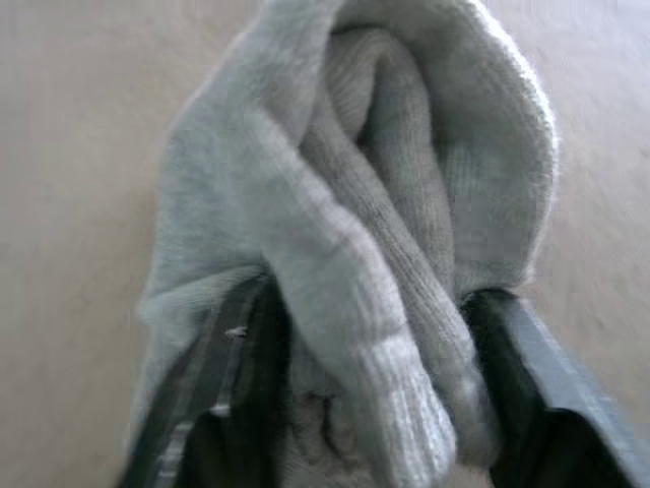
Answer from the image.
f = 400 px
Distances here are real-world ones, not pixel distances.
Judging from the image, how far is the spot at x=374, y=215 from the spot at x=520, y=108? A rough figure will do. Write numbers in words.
three centimetres
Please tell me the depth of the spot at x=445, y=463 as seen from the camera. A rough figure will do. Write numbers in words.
six centimetres
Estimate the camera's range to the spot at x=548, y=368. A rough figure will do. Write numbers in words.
six centimetres
